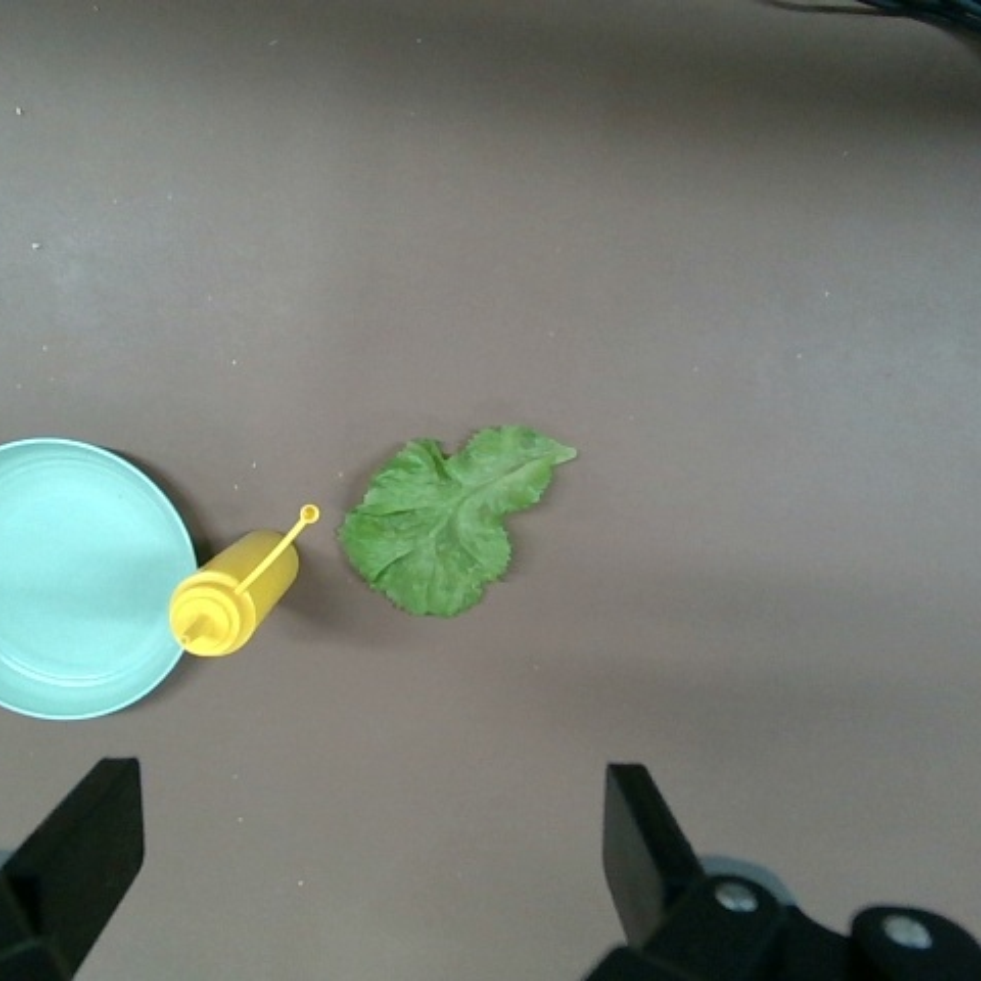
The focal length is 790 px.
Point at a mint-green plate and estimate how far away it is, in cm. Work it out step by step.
Location: (52, 552)
Edges: (28, 713), (73, 443)
Apparent size = √((73 − 28)² + (713 − 443)²) = 274 px
Actual size ≈ 19.6 cm
Distance from the camera = focal length × actual size / apparent size = 790 × 19.6 / 274 = 56.5 cm
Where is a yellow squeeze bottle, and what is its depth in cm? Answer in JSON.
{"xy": [219, 601], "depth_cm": 41.6}
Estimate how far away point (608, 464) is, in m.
0.556
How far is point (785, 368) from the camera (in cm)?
54.8
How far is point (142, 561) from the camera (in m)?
0.558
